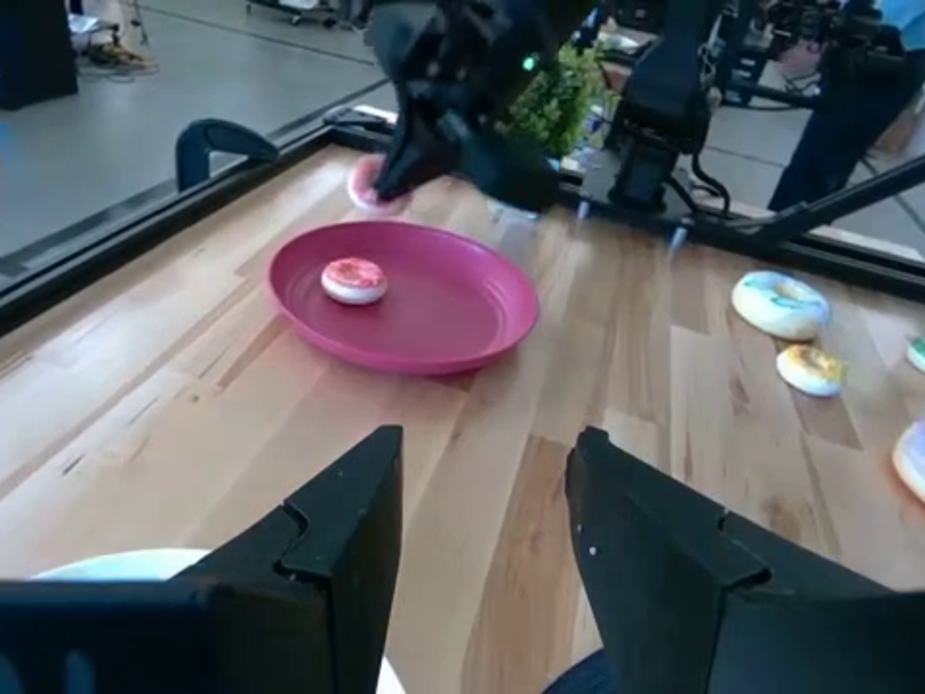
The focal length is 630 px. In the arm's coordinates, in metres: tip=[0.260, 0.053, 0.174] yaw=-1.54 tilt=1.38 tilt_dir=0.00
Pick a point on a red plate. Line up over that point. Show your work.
Red plate: at (455, 315)
Going straight down, the gripper lands: below the picture
Error right in the picture: about 0.025 m
Error up in the picture: about 0.342 m
Picture right, in the arm's axes = (cos(yaw), sin(yaw)) = (cos(-1.54), sin(-1.54)) = (0.031, -1.000)
Picture up, in the arm's axes = (-sin(yaw), cos(yaw)) = (1.000, 0.031)
Move = error right * picture right + error up * picture up = 0.025 * (0.031, -1.000) + 0.342 * (1.000, 0.031) = (0.343, -0.014) m
Goal = tip + move = (0.260, 0.053) + (0.343, -0.014) = (0.603, 0.039) m
Distance to move = sqrt(0.343^2 + (-0.014)^2) = 0.343 m
Lined up already (within 0.02 m)? 0.343 >= 0.02, so no
